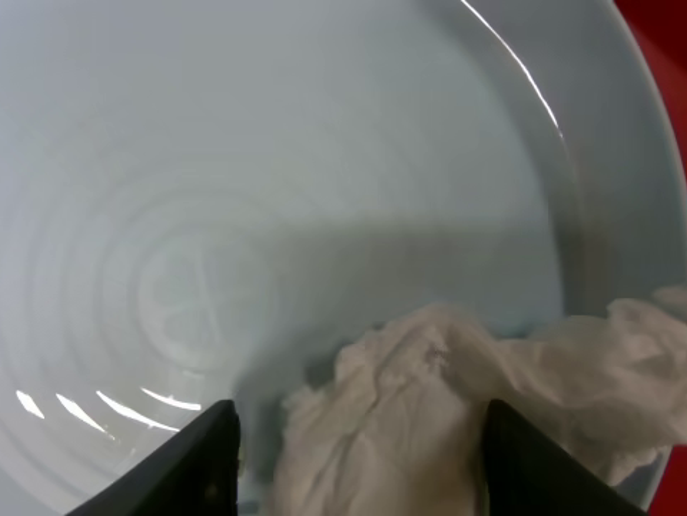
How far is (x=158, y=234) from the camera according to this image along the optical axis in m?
0.103

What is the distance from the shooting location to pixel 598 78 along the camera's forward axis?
96mm

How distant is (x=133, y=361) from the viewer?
10.5 centimetres

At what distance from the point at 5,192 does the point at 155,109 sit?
37mm

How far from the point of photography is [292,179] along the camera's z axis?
103 millimetres

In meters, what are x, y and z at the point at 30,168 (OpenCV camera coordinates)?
(-0.067, -0.019, 0.102)

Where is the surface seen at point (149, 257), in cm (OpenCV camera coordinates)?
(-4.2, 0.0, 10.4)

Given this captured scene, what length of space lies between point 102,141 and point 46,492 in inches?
3.11

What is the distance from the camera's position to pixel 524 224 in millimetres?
103

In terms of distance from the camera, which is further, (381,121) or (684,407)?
(381,121)

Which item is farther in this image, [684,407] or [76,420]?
[76,420]

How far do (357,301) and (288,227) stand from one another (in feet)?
0.074

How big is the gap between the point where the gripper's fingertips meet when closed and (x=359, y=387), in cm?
1.0

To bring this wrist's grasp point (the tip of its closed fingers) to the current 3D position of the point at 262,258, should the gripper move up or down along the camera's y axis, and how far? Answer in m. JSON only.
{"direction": "up", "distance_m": 0.034}

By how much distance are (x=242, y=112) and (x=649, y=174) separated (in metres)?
0.088

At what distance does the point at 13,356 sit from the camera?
0.104 m

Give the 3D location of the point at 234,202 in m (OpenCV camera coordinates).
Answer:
(-0.024, -0.012, 0.103)

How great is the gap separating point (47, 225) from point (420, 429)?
8.9cm

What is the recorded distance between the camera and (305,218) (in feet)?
0.339

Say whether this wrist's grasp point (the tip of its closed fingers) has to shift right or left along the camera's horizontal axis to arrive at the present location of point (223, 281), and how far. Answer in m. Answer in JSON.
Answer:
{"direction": "left", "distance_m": 0.030}

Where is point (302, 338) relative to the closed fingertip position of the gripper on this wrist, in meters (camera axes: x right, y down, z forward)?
(-0.013, -0.016, 0.010)

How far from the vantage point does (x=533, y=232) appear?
4.04 inches

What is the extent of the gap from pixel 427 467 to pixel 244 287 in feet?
0.175

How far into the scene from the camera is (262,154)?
102 millimetres

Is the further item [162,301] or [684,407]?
[162,301]
